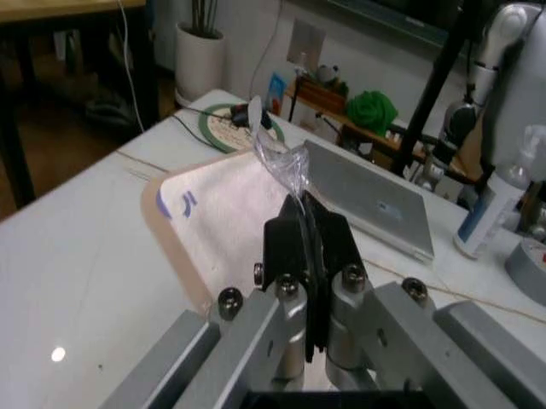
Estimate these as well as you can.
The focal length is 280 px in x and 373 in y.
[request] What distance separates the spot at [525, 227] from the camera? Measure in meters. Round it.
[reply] 0.81 m from the camera.
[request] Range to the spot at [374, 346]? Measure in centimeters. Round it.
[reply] Somewhere near 8 cm.
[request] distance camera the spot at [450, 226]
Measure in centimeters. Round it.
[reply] Maybe 64 cm.
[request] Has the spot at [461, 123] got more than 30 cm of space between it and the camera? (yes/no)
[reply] Yes
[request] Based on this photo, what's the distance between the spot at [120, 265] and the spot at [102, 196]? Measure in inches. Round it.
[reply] roughly 5 in
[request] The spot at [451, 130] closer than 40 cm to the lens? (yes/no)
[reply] No
